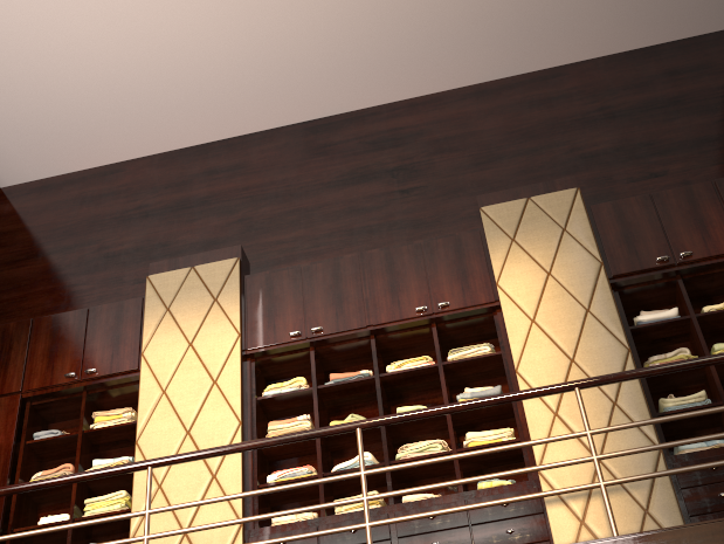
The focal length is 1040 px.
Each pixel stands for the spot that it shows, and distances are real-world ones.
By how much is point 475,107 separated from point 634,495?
327 cm

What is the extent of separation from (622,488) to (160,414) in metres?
2.49

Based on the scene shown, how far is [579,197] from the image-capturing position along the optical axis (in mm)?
6102

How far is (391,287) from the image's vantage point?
606 cm

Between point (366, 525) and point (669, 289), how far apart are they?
2464mm

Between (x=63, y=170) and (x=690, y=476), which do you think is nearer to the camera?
(x=690, y=476)

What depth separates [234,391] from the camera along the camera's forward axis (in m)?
5.77

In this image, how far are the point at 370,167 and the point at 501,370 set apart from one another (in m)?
1.94

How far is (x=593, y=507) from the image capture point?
4.93 meters

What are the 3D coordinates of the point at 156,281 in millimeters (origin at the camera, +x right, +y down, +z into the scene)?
(-1269, 57, 6387)

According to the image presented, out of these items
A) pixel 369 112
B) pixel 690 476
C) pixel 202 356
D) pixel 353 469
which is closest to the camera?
pixel 690 476

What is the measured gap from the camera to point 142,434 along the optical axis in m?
5.72

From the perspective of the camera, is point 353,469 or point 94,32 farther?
point 94,32

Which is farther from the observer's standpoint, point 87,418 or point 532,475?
point 87,418

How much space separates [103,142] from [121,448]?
2489 mm

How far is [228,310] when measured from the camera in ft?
20.1

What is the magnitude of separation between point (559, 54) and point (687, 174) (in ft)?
4.49

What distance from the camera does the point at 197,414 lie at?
5.73 metres

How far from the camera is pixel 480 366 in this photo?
5.81 m

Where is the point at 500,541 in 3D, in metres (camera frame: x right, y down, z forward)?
(0.66, 1.28, 4.99)

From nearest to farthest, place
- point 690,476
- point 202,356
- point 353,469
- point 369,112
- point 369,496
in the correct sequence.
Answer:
1. point 369,496
2. point 690,476
3. point 353,469
4. point 202,356
5. point 369,112

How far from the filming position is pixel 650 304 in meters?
5.94

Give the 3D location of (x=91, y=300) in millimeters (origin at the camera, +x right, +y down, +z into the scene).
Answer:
(-1804, 186, 6918)
